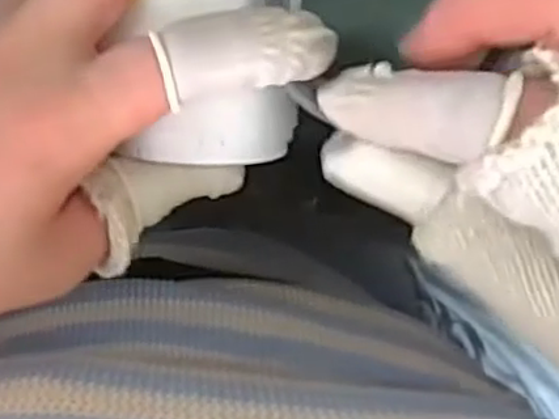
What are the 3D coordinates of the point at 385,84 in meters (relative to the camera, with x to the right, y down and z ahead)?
(0.022, -0.029, 0.195)

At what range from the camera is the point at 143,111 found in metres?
0.188

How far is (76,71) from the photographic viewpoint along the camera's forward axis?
0.191 meters

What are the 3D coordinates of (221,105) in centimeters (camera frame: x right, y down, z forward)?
(-1.6, -2.8, 22.2)

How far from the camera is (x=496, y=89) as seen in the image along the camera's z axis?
18.0cm

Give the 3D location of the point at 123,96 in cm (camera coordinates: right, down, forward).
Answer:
(-3.6, -2.6, 18.6)

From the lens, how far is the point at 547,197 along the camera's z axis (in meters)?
0.174

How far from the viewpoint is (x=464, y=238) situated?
0.210m

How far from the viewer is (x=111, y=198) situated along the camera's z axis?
21.9 cm

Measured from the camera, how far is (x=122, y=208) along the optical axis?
220 millimetres

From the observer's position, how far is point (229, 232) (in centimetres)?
40.4

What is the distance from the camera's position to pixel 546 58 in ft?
0.575
